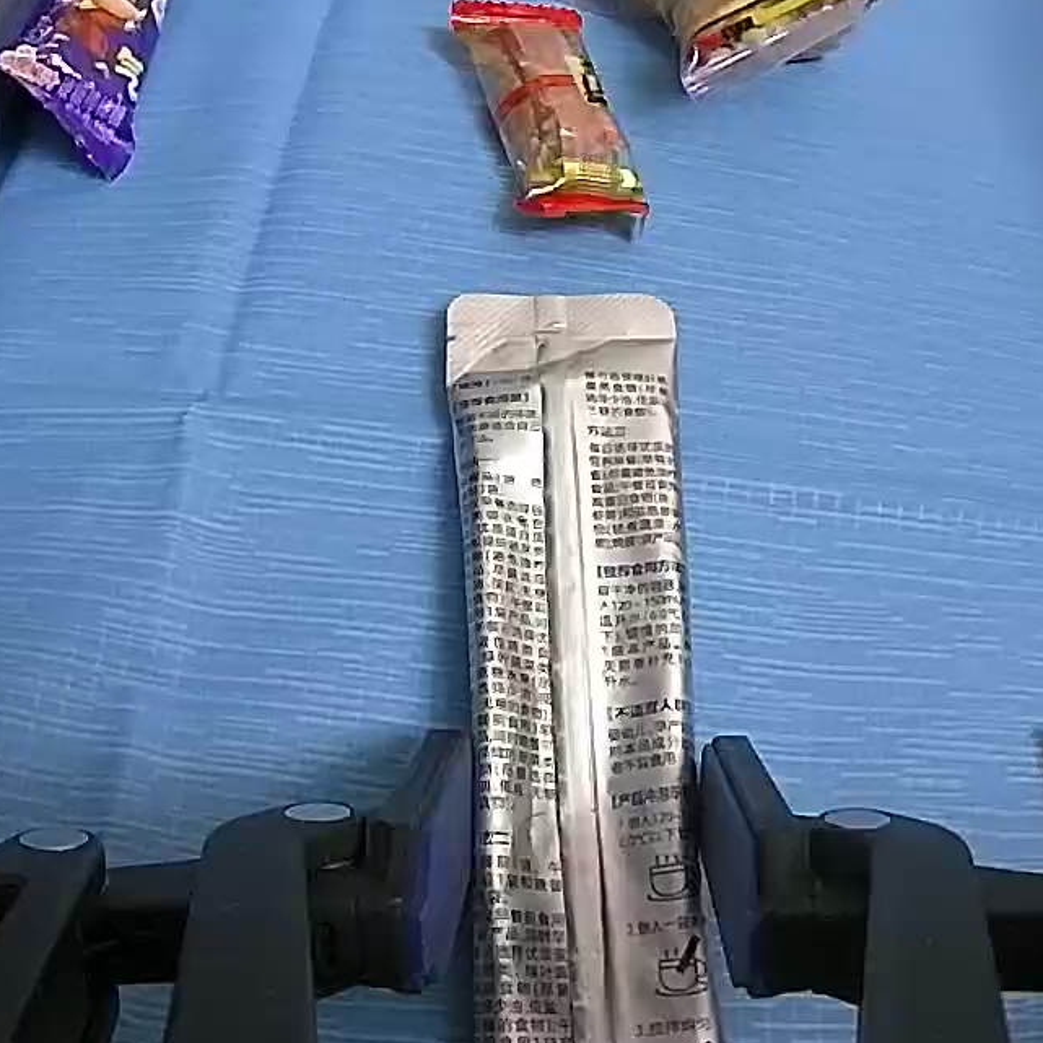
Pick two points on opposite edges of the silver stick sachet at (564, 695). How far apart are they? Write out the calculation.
Physical size ≈ 3.0 cm
Edge pixels: (472, 700), (689, 690)
Size in pixels = √((689 − 472)² + (700 − 690)²) = 217 px
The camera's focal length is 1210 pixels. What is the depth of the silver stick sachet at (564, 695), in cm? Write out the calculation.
Depth = focal length × physical size / size in pixels = 1210 × 3.0 / 217 = 16.7 cm
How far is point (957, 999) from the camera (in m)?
0.071
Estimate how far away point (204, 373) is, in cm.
20.6
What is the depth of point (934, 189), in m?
0.275
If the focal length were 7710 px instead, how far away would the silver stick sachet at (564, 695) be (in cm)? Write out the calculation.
Depth = focal length × physical size / size in pixels = 7710 × 3.0 / 217 = 106.6 cm
